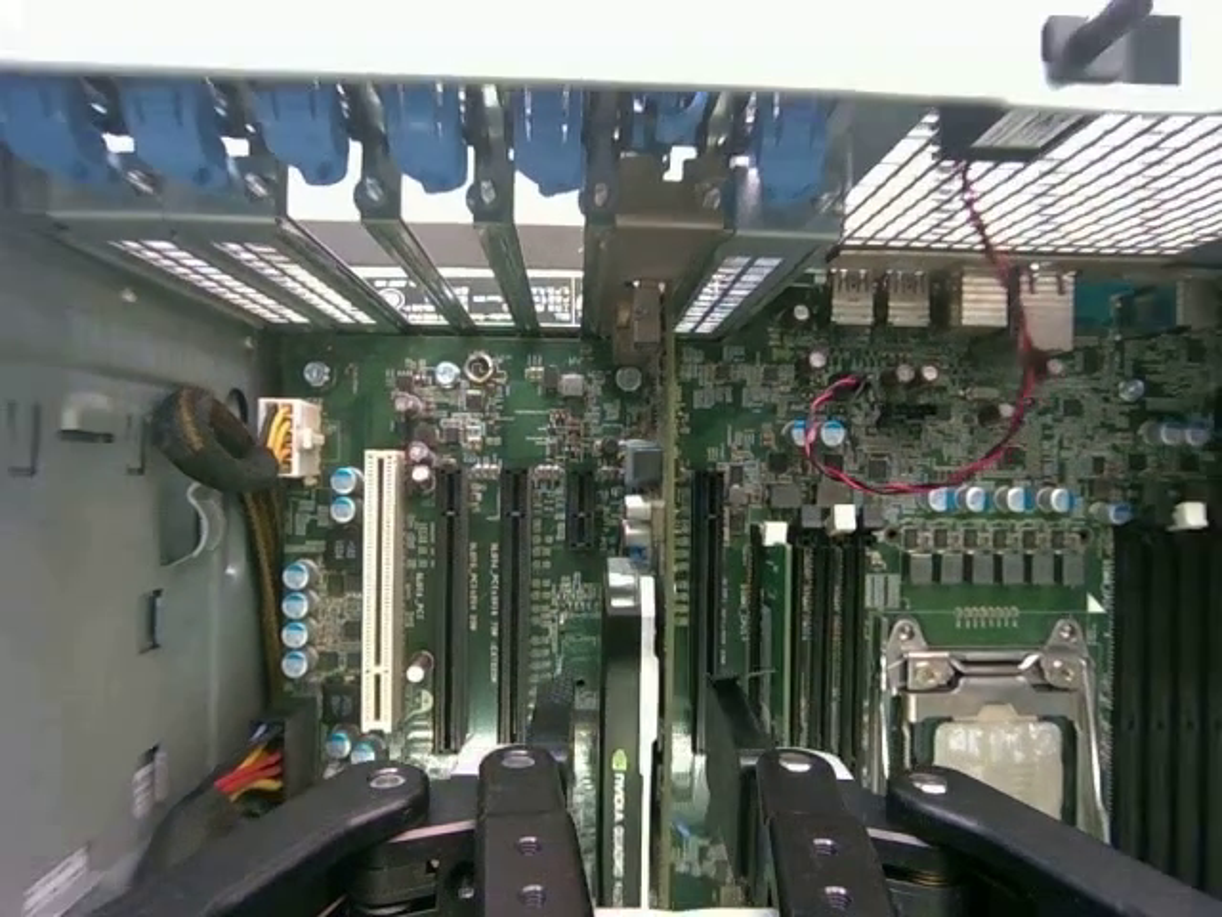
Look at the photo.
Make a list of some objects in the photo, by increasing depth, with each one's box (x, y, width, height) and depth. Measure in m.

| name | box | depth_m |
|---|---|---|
| blue plastic latch | [0, 76, 116, 107] | 0.117 |
| blue plastic latch | [378, 84, 90, 109] | 0.119 |
| blue plastic latch | [120, 80, 109, 111] | 0.119 |
| blue plastic latch | [254, 84, 95, 101] | 0.119 |
| blue plastic latch | [750, 94, 79, 110] | 0.121 |
| blue plastic latch | [514, 90, 72, 107] | 0.124 |
| blue plastic latch | [647, 92, 61, 55] | 0.124 |
| white power connector | [258, 397, 67, 83] | 0.221 |
| white PCI slot | [361, 451, 44, 283] | 0.228 |
| black PCIe slot | [433, 468, 37, 285] | 0.240 |
| black PCIe slot | [498, 470, 33, 273] | 0.242 |
| black RAM slot | [565, 470, 33, 80] | 0.242 |
| black PCIe slot | [689, 470, 35, 283] | 0.243 |
| black RAM slot | [810, 535, 28, 216] | 0.244 |
| black RAM slot | [836, 535, 29, 239] | 0.245 |
| black PCIe slot | [789, 529, 26, 218] | 0.245 |
| green motherboard | [279, 313, 943, 594] | 0.248 |

